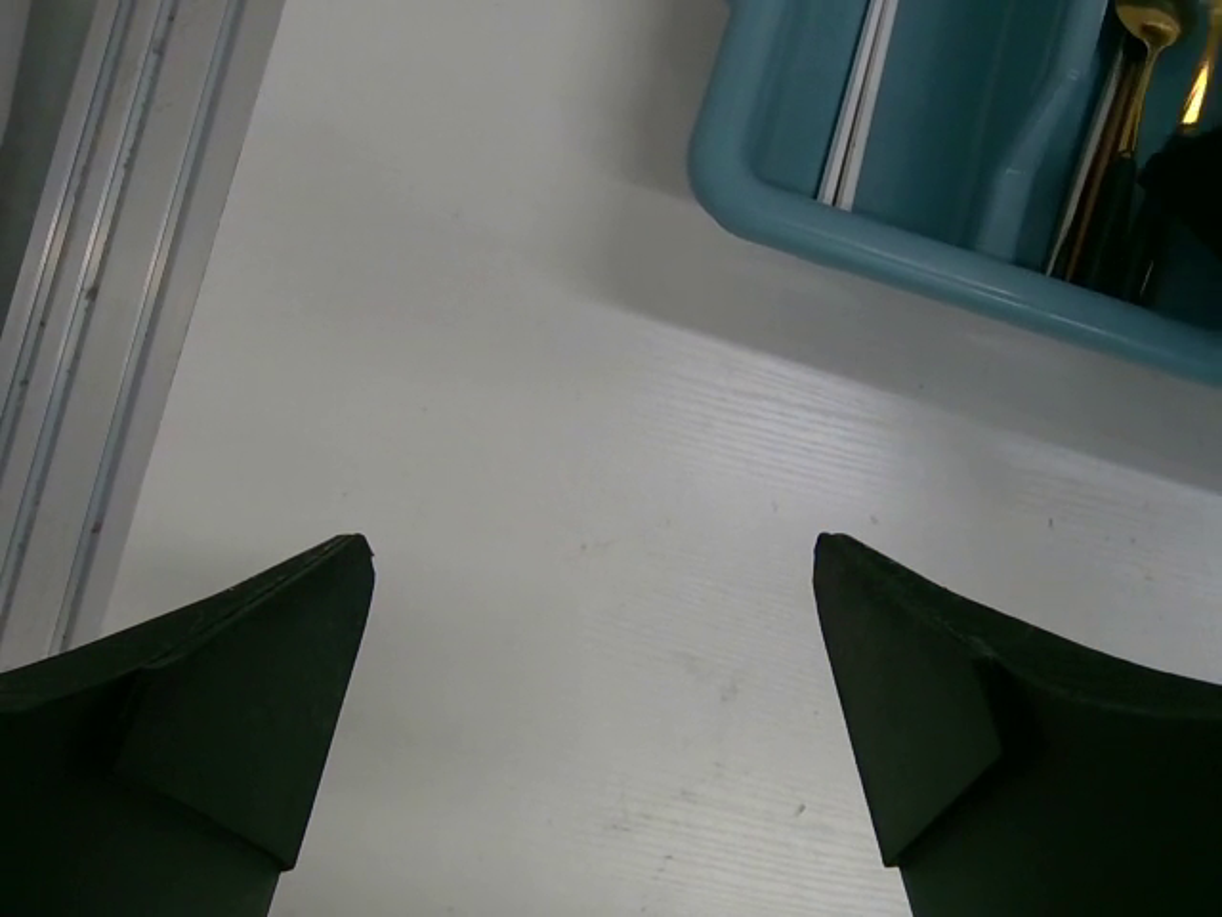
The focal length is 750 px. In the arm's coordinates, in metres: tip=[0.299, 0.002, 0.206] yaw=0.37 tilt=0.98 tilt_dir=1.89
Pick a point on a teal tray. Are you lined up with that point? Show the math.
Teal tray: at (990, 85)
Going straight down, the gripper lands at: (571, 540)
Offset right in the picture ~ 0.182 m
Offset up in the picture ~ 0.199 m
Picture right, in the arm's axes = (cos(yaw), sin(yaw)) = (cos(0.37), sin(0.37)) = (0.932, 0.362)
Picture up, in the arm's axes = (-sin(yaw), cos(yaw)) = (-0.362, 0.932)
Move = offset right * picture right + offset up * picture up = 0.182 * (0.932, 0.362) + 0.199 * (-0.362, 0.932) = (0.098, 0.251) m
Goal = tip + move = (0.299, 0.002) + (0.098, 0.251) = (0.397, 0.253) m
Length of the move = sqrt(0.098**2 + 0.251**2) = 0.269 m
Lined up (within 0.02 m)? 0.269 >= 0.02, so no
